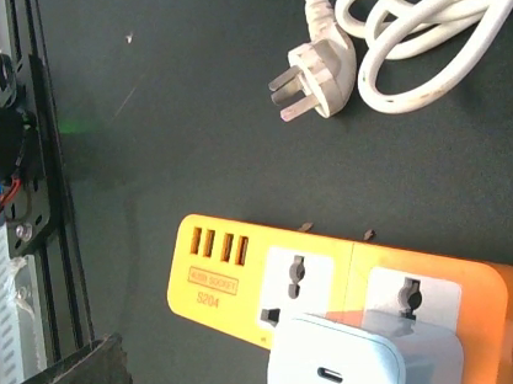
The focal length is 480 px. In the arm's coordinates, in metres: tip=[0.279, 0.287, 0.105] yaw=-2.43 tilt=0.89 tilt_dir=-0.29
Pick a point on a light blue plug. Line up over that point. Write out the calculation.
Light blue plug: at (356, 380)
Where the gripper would land: (389, 357)
Gap right in the image ≈ -0.009 m
Gap up in the image ≈ -0.006 m
Image right, in the arm's axes = (cos(yaw), sin(yaw)) = (cos(-2.43), sin(-2.43)) = (-0.757, -0.653)
Image up, in the arm's axes = (-sin(yaw), cos(yaw)) = (0.653, -0.757)
Move = gap right × image right + gap up × image up = -0.009 × (-0.757, -0.653) + (-0.006) × (0.653, -0.757) = (0.003, 0.010) m
Target = tip + move = (0.279, 0.287) + (0.003, 0.010) = (0.282, 0.297) m
Length of the move = √(0.003² + 0.010²) = 0.010 m
Already lined up (within 0.02 m)? 0.010 < 0.02, so yes
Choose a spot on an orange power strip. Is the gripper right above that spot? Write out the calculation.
Orange power strip: at (331, 271)
Where the gripper would land: (389, 357)
Gap right in the image ≈ -0.043 m
Gap up in the image ≈ 0.027 m
Image right, in the arm's axes = (cos(yaw), sin(yaw)) = (cos(-2.43), sin(-2.43)) = (-0.757, -0.653)
Image up, in the arm's axes = (-sin(yaw), cos(yaw)) = (0.653, -0.757)
Move = gap right × image right + gap up × image up = -0.043 × (-0.757, -0.653) + 0.027 × (0.653, -0.757) = (0.050, 0.008) m
Target = tip + move = (0.279, 0.287) + (0.050, 0.008) = (0.329, 0.295) m
Length of the move = √(0.050² + 0.008²) = 0.051 m
Lined up (within 0.02 m)? 0.051 ≥ 0.02, so no
